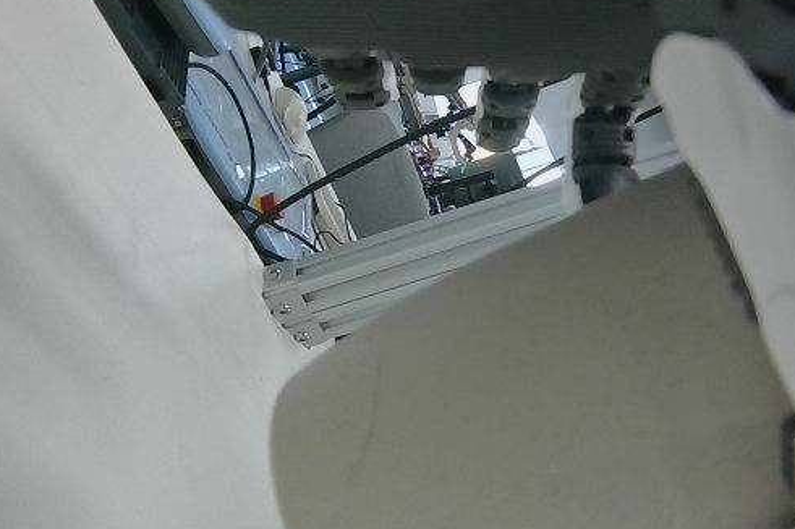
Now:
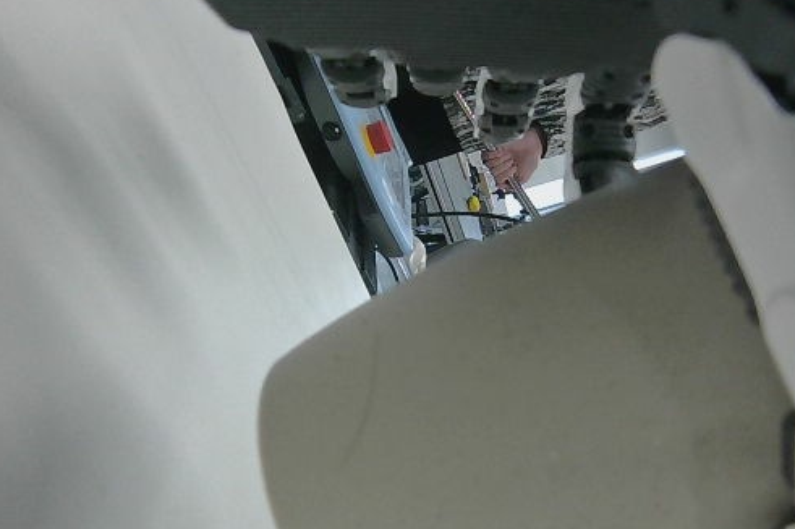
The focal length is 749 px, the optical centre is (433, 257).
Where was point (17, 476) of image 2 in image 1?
out of view
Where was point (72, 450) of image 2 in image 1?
out of view
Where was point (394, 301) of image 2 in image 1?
moved
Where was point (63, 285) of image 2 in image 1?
out of view
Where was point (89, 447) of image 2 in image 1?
out of view
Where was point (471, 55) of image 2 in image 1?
on the gripper
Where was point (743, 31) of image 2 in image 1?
on the gripper
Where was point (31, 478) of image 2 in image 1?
out of view
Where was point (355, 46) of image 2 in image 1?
on the gripper
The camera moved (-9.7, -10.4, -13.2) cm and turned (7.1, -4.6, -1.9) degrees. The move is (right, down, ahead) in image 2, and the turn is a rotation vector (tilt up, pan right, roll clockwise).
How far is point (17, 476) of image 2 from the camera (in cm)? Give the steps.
Same point in image 1: out of view, so can't triangulate
Depth by eye ≈ 17.6 cm
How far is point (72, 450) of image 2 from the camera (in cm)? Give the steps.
Same point in image 1: out of view, so can't triangulate
Depth by eye ≈ 19.6 cm
